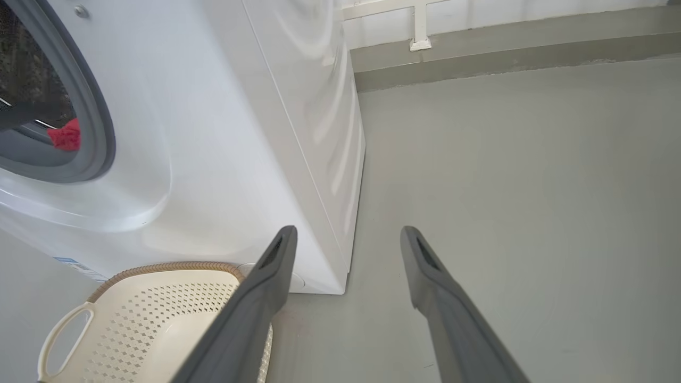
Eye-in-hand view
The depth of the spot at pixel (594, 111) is 54.9 centimetres.
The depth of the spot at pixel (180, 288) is 41.7 centimetres.
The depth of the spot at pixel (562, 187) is 45.1 centimetres.
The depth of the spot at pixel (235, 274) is 34.1 centimetres.
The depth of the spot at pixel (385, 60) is 81.3 centimetres.
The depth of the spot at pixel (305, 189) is 27.0 centimetres.
